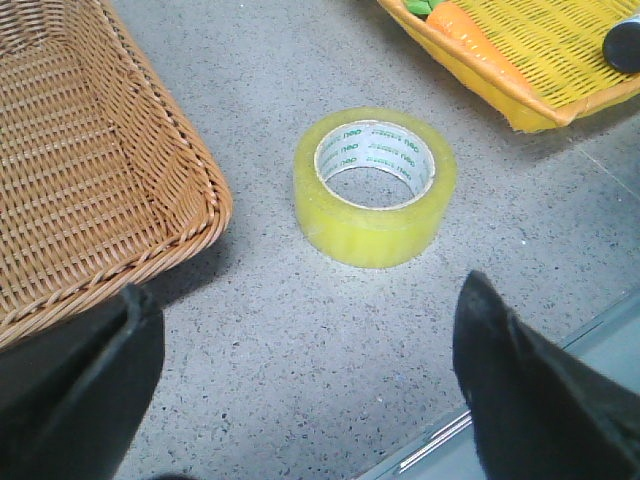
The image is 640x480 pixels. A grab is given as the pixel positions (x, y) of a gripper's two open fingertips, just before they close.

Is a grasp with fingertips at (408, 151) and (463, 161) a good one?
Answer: No

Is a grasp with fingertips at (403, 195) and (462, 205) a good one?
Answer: Yes

